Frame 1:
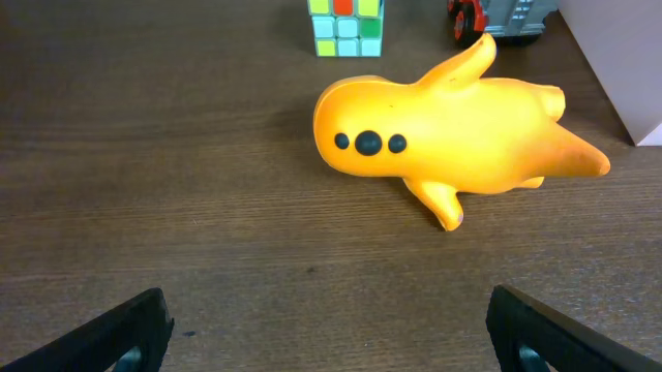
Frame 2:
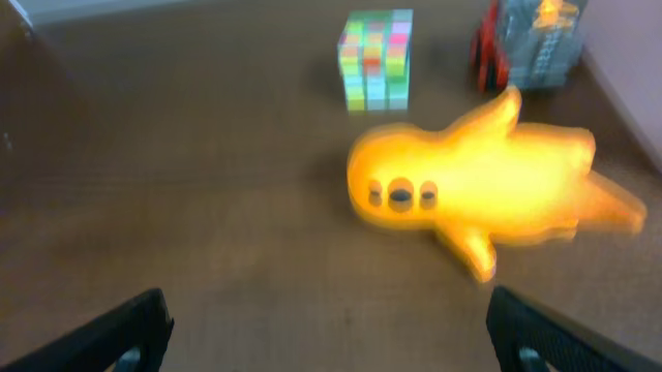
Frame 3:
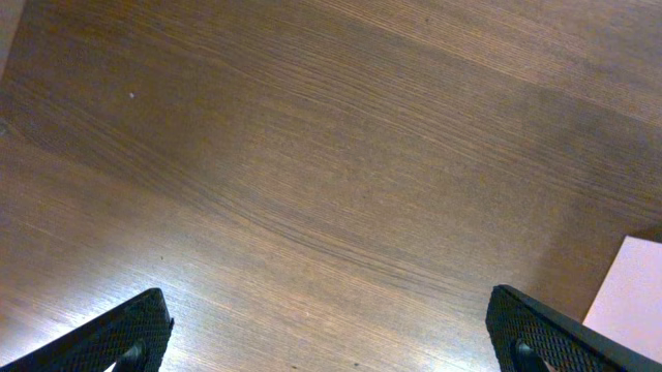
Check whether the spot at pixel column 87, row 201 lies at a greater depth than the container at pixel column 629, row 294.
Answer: yes
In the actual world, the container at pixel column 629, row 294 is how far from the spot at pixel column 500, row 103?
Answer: about 241 mm
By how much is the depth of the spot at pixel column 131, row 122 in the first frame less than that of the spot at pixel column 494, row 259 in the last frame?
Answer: 114 mm
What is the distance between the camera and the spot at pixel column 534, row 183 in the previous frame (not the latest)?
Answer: about 180 mm
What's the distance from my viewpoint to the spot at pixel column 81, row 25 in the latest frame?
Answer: about 411 mm
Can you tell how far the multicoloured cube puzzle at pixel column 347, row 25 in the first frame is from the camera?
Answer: about 273 mm
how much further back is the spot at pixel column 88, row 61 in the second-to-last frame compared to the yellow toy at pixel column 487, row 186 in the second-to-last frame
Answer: about 288 mm
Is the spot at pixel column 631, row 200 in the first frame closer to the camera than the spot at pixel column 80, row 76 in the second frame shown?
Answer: yes
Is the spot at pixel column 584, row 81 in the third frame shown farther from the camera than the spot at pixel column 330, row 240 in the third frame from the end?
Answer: yes
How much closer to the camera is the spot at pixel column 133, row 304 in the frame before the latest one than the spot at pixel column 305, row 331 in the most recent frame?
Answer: 320 mm
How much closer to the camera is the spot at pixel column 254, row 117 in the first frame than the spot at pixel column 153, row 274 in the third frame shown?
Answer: 147 mm
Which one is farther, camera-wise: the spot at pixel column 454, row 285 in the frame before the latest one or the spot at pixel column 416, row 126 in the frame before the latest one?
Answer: the spot at pixel column 416, row 126 in the frame before the latest one
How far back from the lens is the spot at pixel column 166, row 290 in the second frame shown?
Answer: about 235 mm
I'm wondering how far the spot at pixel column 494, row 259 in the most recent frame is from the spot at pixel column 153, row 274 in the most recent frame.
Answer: about 409 mm
